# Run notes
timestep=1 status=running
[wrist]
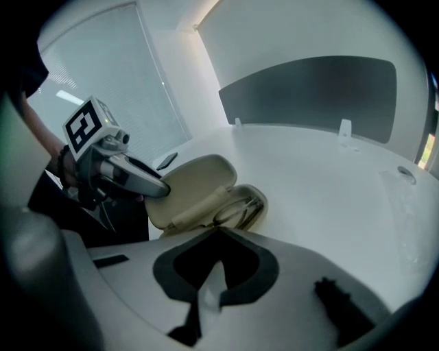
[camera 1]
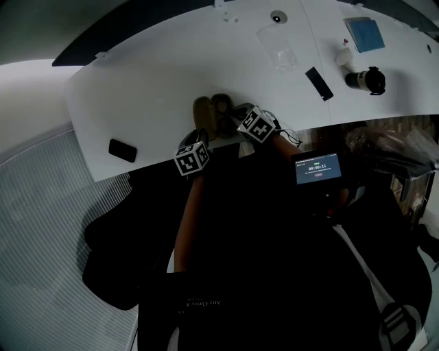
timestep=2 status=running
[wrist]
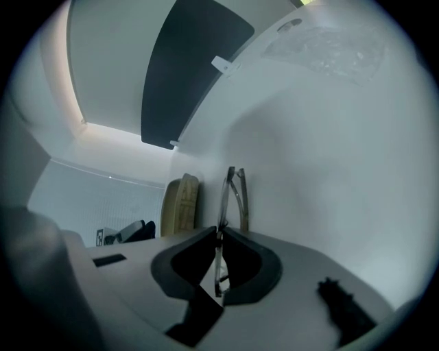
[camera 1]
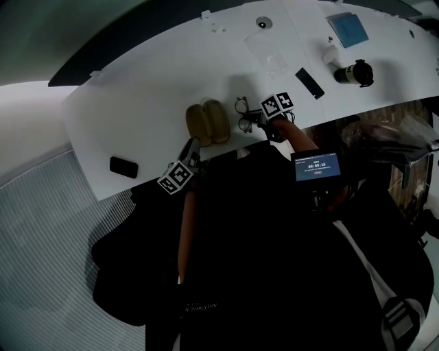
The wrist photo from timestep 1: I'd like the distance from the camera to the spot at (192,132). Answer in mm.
Approximately 817 mm.

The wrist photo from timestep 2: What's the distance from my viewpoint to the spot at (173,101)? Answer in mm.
About 378 mm from the camera.

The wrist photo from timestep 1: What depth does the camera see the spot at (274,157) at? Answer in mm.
I'd estimate 252 mm.

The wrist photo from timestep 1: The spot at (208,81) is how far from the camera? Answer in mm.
Looks like 700 mm.

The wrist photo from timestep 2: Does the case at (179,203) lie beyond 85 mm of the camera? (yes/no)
yes

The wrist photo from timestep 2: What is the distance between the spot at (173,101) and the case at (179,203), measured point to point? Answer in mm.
My estimate is 450 mm.

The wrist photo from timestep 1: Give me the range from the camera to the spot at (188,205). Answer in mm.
153 mm, roughly.

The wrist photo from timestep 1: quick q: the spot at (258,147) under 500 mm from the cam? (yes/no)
yes

